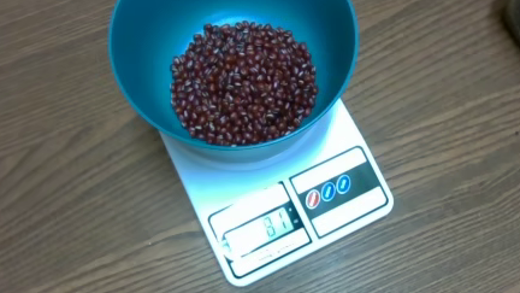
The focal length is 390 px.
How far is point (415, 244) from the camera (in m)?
0.336
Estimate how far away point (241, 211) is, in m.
0.315
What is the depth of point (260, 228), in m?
0.315
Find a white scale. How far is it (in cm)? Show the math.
Location: (281, 205)
Opposite edges: (196, 214), (363, 138)
Apparent size = √((363 − 196)² + (214 − 138)²) = 183 px
Real size ≈ 15.2 cm
Distance = focal length × real size / apparent size = 390 × 15.2 / 183 = 32.4 cm
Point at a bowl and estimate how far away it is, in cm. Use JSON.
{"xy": [165, 7], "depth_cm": 29.7}
